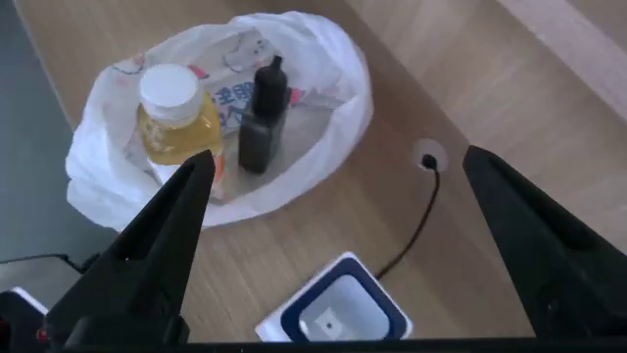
In this picture, how far from the camera is pixel 158,152, in inches? Reply in plain English.
=> About 10.1 inches.
Pixel 240,213 from pixel 250,208, distance, in inches? Reply in plain English.
=> 0.5 inches
Depth reading at pixel 265,317, in inches? Reply in plain English.
=> Depth: 12.5 inches.
Compute the depth of pixel 135,76 in camera coordinates. I need it in inches. Reply in plain English.
=> About 14.2 inches from the camera.
Work out how much farther pixel 257,212 lies from the camera than pixel 168,132 does. I need it in inches. Reply in plain English.
=> 4.0 inches behind.
